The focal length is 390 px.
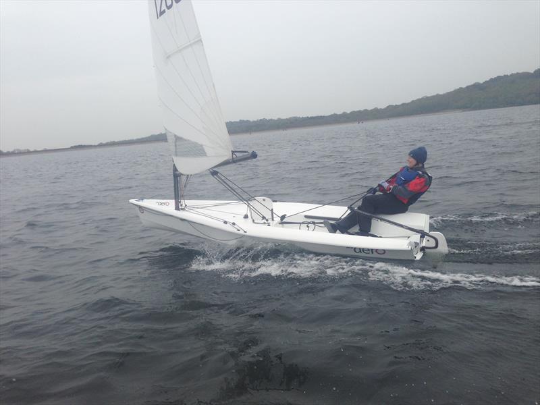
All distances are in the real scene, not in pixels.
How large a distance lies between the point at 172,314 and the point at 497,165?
40.0 feet

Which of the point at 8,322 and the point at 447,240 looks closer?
the point at 8,322

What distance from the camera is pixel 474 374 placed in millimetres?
3240

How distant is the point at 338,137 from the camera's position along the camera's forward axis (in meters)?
44.3

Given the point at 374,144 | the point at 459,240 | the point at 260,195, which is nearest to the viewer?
the point at 459,240

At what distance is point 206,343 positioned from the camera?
13.3ft

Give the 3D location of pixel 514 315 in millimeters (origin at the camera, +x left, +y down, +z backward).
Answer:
(-2504, 1157, -3998)

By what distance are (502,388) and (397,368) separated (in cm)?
79

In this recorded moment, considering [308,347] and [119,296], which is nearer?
[308,347]

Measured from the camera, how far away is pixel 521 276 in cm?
480

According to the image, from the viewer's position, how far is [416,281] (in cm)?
499

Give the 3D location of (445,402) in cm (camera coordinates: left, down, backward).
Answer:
(-134, 153, -298)

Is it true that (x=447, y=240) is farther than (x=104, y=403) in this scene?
Yes

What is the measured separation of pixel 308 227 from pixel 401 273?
5.58ft

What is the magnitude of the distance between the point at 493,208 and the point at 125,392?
24.0ft

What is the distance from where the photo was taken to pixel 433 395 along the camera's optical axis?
3062mm

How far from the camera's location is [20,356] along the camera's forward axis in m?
4.18

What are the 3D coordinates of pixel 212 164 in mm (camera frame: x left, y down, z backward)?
(946, -633, -6480)

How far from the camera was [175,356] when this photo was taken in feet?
12.7

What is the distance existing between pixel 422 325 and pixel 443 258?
174cm

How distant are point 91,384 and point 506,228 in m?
6.40

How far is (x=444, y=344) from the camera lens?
12.1 feet

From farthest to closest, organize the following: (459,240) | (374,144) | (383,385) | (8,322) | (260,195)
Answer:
(374,144), (260,195), (459,240), (8,322), (383,385)
